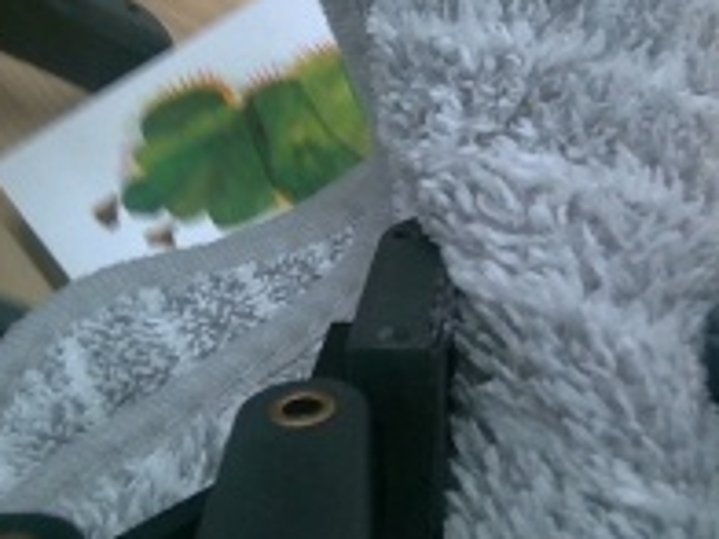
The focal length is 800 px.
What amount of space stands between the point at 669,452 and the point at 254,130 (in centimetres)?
11.5

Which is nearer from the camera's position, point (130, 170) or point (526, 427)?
point (526, 427)

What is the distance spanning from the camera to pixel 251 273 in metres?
0.111

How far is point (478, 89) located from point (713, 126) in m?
0.027

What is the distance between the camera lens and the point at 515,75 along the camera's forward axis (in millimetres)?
87

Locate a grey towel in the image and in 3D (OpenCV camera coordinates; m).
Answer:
[559,163], at (0.022, -0.011, 0.083)

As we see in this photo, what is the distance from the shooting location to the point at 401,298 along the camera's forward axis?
3.15 inches

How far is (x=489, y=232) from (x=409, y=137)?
1.6 cm

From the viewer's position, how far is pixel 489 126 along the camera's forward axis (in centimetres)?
8.7

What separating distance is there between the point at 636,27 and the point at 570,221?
0.081 ft

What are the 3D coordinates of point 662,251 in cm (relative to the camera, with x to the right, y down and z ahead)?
(3.1, -0.2, 7.9)

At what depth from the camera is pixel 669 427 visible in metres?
0.072

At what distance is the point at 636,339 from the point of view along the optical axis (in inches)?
2.95

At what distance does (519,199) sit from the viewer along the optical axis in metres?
0.083

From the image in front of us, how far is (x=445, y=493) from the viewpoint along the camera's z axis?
0.252ft

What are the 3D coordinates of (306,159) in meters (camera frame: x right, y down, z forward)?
(-0.010, -0.022, 0.158)

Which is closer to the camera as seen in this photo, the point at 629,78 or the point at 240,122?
the point at 629,78

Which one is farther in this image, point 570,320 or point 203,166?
point 203,166
